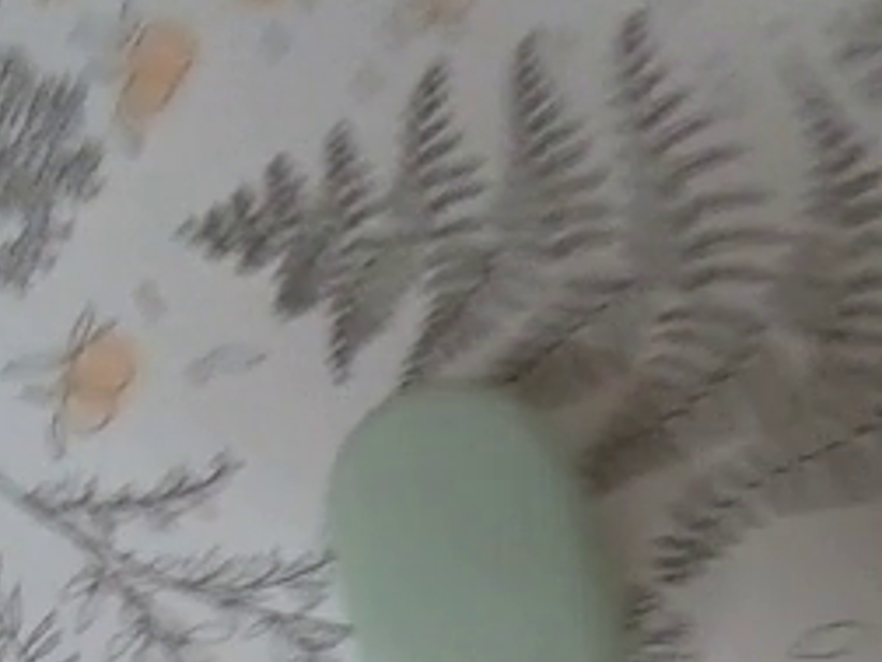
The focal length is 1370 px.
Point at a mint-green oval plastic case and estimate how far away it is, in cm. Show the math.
Pixel: (481, 572)
Edges: (343, 607), (599, 549)
Size in the image = sqrt((599 - 343)^2 + (607 - 549)^2) = 262 px
Physical size: about 4.0 cm
Depth = focal length * physical size / size in the image = 1370 * 4.0 / 262 = 20.9 cm
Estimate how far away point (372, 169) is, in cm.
24.0
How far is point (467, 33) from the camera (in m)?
0.25
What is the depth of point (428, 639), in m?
0.20
